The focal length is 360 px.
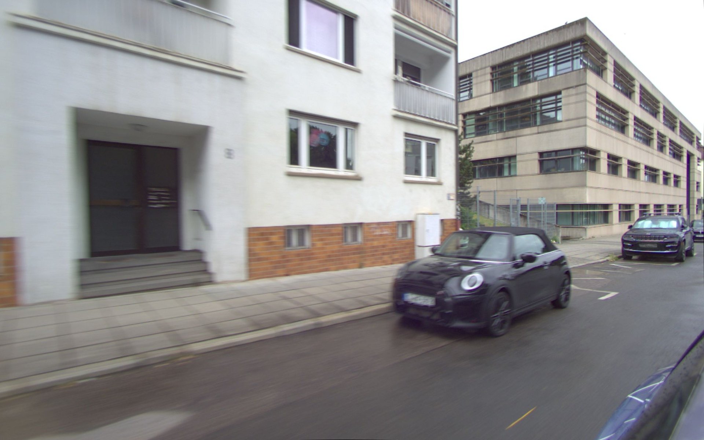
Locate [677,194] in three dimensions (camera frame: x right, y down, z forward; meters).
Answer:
(46.53, -2.81, 51.25)

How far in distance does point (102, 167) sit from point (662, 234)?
60.5ft

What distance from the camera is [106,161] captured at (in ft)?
23.3

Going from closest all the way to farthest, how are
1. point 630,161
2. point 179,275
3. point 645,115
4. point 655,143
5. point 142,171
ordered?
1. point 179,275
2. point 142,171
3. point 630,161
4. point 645,115
5. point 655,143

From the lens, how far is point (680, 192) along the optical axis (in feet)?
172

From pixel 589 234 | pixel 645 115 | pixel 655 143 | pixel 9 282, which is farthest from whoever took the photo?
pixel 655 143

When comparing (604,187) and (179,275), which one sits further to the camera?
(604,187)

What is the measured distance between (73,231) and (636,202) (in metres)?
46.3

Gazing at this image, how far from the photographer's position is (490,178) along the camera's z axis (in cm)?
3345

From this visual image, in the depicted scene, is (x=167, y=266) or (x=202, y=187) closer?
(x=167, y=266)

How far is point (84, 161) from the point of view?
6.81 m

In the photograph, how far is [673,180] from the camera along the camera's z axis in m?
50.3

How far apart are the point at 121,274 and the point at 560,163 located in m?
38.5

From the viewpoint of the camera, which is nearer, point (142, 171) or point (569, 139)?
point (142, 171)

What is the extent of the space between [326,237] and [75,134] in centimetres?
538

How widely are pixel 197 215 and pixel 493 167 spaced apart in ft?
102

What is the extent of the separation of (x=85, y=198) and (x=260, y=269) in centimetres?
345

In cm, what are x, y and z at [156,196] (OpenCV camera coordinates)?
(-403, -40, 767)

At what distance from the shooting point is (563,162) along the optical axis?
35.1m

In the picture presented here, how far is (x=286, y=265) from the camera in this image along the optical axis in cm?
818

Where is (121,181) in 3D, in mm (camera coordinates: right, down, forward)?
(-4532, -667, 7299)

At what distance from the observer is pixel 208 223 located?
7.16 m

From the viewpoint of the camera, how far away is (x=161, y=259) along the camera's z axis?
7.00 m
